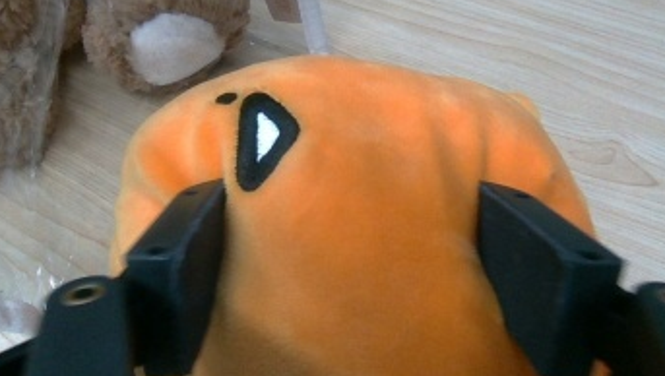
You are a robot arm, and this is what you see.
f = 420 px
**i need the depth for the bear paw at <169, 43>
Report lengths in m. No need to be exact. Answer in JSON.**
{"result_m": 0.20}

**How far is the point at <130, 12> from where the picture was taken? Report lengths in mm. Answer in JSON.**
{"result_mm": 190}

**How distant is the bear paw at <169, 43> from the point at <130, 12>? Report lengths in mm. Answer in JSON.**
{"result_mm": 21}

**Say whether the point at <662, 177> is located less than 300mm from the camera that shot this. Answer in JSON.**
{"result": true}

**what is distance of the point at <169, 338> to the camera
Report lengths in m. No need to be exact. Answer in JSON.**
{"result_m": 0.07}

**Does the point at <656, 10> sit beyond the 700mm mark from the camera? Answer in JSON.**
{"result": false}

